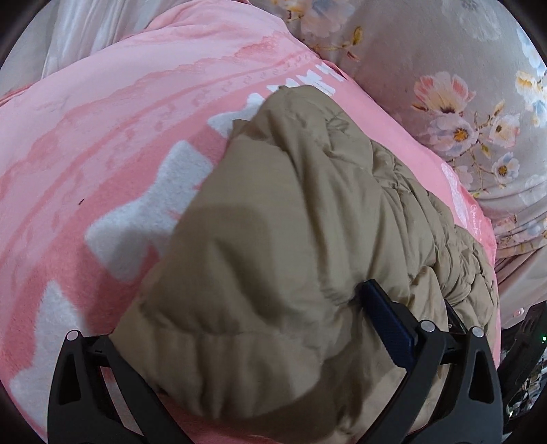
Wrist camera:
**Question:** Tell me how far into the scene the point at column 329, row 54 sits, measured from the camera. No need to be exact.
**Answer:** 478 millimetres, roughly.

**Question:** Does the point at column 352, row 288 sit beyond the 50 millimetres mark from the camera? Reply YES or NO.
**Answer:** YES

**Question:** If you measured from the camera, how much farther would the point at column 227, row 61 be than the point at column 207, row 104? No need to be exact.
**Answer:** 91 millimetres more distance.

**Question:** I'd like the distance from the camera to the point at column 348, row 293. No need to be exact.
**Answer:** The camera is 96 millimetres from the point at column 348, row 293.

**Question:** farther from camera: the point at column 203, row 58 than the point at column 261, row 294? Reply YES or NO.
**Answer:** YES

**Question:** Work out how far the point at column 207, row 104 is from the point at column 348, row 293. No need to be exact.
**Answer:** Around 186 millimetres.

